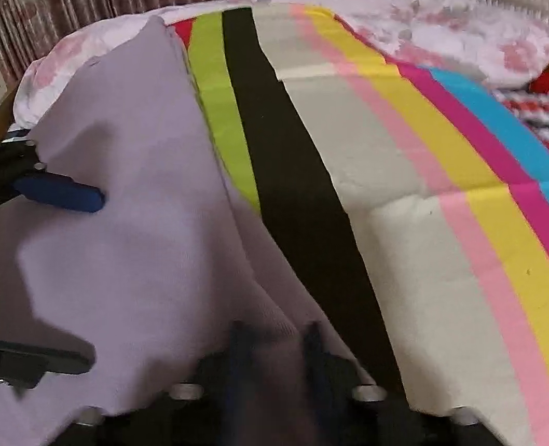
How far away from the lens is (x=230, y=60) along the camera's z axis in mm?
307

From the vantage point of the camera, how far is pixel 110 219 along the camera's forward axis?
6.03 inches

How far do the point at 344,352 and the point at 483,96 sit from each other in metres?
0.311

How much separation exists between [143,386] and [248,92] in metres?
0.237

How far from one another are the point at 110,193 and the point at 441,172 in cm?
20.3

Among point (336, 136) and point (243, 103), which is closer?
point (336, 136)

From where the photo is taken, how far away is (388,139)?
0.687ft

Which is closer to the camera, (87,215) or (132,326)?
(132,326)

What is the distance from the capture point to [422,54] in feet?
1.890

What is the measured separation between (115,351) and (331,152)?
0.165m

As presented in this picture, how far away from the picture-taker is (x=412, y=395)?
10.6 cm

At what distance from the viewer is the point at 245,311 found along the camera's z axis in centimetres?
11.4

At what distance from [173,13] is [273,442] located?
866 millimetres

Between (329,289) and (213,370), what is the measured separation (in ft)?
0.232

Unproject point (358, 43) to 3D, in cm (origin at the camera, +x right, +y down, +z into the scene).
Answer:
(9.9, -21.8, 33.4)

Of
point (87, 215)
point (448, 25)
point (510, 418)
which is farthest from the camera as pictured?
point (448, 25)

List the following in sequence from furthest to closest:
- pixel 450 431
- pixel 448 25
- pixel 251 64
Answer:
pixel 448 25
pixel 251 64
pixel 450 431

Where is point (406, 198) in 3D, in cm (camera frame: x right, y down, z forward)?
(7.5, -1.5, 17.3)

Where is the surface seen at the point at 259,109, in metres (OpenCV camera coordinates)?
(-0.012, -0.090, 0.241)

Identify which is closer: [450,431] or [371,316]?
[450,431]

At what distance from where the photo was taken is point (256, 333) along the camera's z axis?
0.353 feet

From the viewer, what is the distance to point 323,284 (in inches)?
5.52

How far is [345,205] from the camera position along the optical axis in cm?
17.1
